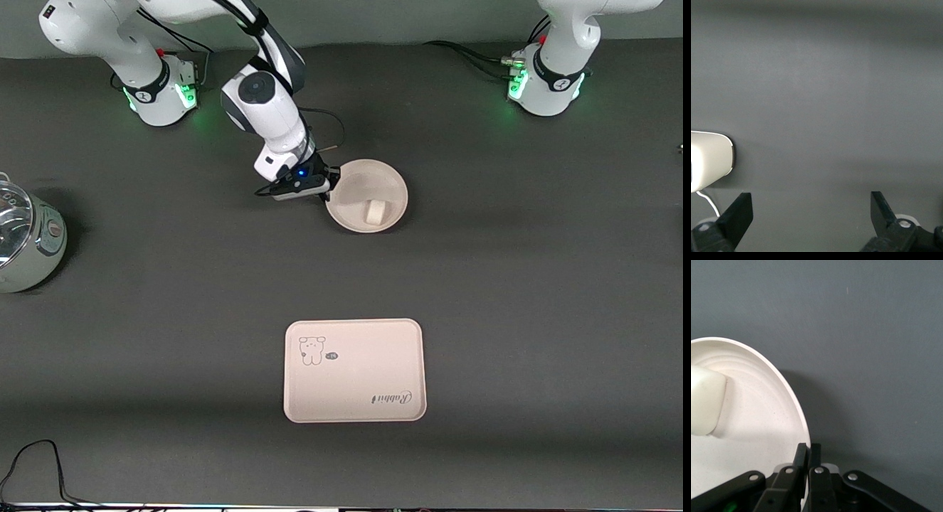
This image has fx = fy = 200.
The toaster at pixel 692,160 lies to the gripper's left.
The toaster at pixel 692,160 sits 478 millimeters from the camera.
